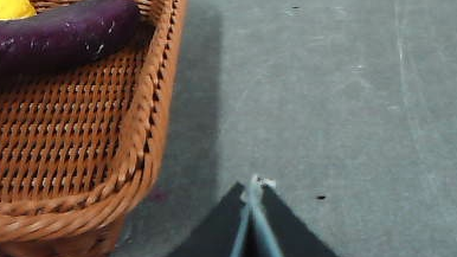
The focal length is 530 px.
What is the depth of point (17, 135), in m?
0.308
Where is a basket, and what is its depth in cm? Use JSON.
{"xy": [49, 158], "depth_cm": 29.5}
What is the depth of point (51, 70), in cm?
34.3
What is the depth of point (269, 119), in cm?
34.8
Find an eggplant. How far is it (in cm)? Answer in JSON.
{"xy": [70, 36], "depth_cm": 33.6}
